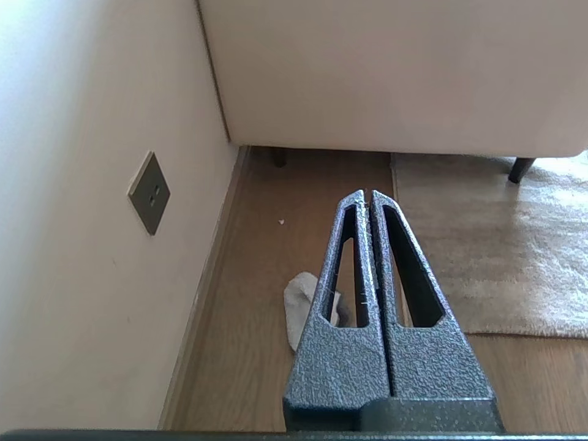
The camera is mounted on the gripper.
**Question:** Compute the depth of pixel (156, 280) in camera coordinates. Write numbers in words.
**Answer:** sixty centimetres

**Question:** How far does the camera sit from pixel (351, 80)? Write numbers in words.
**Answer:** eighty centimetres

**Question:** Which lies at a shorter distance from the camera: pixel (282, 238) or pixel (294, 286)?
**Answer:** pixel (294, 286)

**Question:** please estimate depth for pixel (57, 304)
Write numbers in words.
**Answer:** thirty-nine centimetres

**Question:** Estimate depth: pixel (147, 166). Write numbers in words.
**Answer:** fifty-five centimetres

**Question:** Is pixel (244, 256) nearer than 40 centimetres to the camera or not? (yes/no)
**Answer:** no

